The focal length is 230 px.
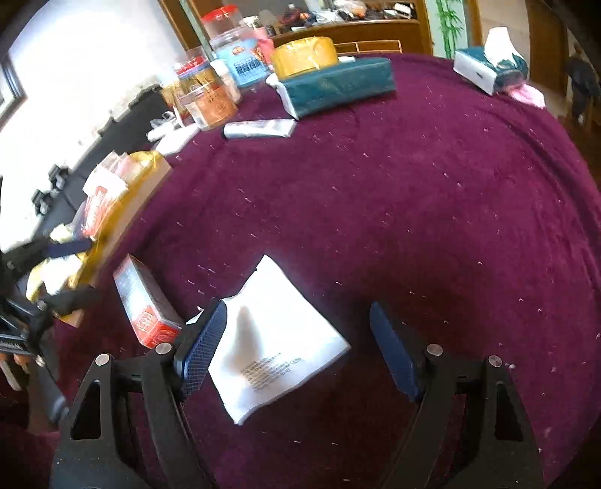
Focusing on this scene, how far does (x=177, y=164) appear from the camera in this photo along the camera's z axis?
0.32 m

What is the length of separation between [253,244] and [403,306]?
114mm

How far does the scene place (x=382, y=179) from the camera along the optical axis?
17.3 centimetres

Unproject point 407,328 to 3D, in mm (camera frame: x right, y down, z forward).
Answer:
(45, 34, 83)

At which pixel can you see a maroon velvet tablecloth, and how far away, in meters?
[413, 196], 0.155 meters

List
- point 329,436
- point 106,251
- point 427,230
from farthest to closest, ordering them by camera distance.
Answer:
point 106,251, point 427,230, point 329,436

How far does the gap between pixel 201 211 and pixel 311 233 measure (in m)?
0.12

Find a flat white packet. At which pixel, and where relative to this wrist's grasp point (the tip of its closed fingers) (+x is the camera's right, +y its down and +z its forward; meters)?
(277, 338), offset (-0.013, 0.018, -0.001)

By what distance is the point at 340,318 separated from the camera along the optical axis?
12.5cm

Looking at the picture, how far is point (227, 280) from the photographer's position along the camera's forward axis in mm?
162

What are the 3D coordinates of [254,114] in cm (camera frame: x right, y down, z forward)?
(-7.1, -21.4, 33.0)

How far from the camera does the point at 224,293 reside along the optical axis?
156 millimetres

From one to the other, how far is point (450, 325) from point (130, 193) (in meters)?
0.38

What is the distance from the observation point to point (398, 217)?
149 mm

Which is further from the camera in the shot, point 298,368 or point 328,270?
point 328,270

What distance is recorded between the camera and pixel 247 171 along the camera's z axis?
234mm

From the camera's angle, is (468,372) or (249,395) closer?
(468,372)

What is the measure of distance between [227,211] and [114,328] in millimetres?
172

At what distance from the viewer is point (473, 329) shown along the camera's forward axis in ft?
0.31
